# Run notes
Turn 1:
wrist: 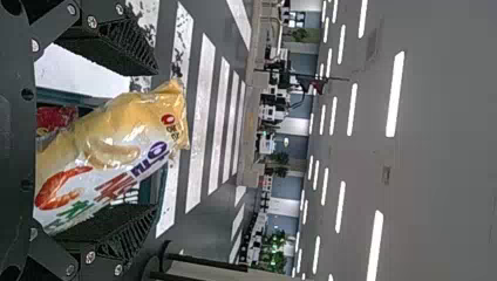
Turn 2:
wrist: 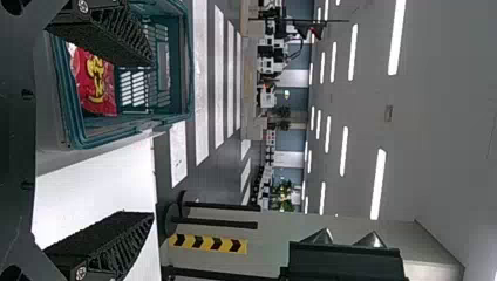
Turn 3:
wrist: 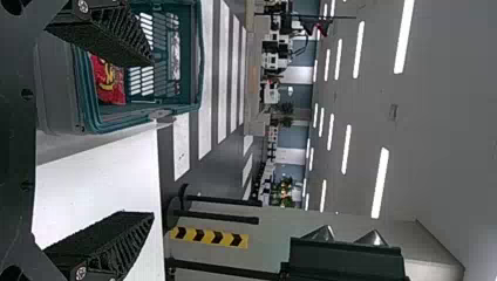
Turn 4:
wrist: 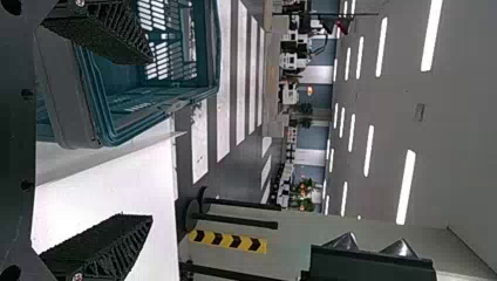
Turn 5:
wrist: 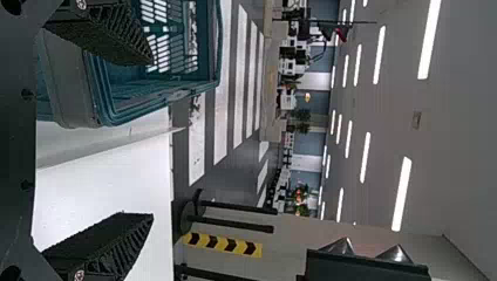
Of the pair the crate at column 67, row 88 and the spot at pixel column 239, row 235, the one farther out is the spot at pixel column 239, row 235.
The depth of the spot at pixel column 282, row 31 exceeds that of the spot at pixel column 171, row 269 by 5.58 m.
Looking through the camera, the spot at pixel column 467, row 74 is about 2.60 m away.
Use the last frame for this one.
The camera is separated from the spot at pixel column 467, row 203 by 2.43 m.
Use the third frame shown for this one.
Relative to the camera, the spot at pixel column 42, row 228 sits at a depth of 0.35 m.
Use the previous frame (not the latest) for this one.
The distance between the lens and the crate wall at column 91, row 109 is 0.20 m.
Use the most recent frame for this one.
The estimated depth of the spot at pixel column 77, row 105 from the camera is 0.20 m.
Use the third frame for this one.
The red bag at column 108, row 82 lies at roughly 0.39 m from the camera.
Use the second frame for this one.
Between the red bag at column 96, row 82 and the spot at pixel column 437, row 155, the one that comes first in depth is the red bag at column 96, row 82.
